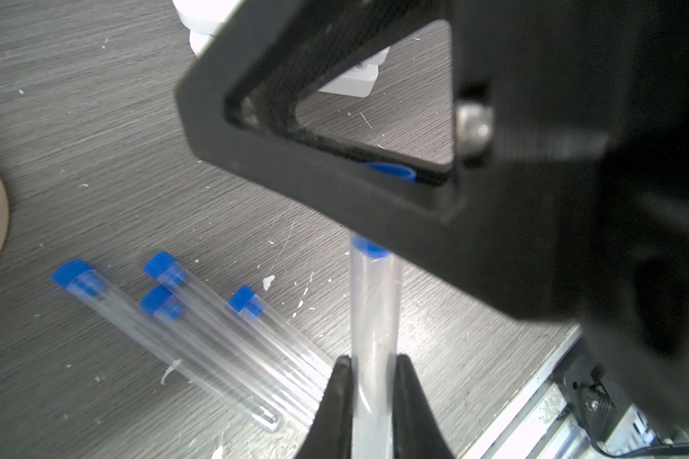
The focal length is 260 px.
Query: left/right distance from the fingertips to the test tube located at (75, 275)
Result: 17.0 centimeters to the left to line up with the test tube located at (75, 275).
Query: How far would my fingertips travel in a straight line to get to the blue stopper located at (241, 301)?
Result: approx 11.7 centimeters
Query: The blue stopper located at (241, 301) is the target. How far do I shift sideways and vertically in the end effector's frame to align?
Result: Aligning the claw with the blue stopper located at (241, 301) in gripper coordinates takes 8.4 centimeters to the left and 3.5 centimeters down.
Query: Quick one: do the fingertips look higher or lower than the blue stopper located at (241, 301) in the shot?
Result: In the shot, the fingertips appear lower than the blue stopper located at (241, 301).
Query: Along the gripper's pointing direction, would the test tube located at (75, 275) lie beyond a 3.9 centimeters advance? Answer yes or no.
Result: Yes.
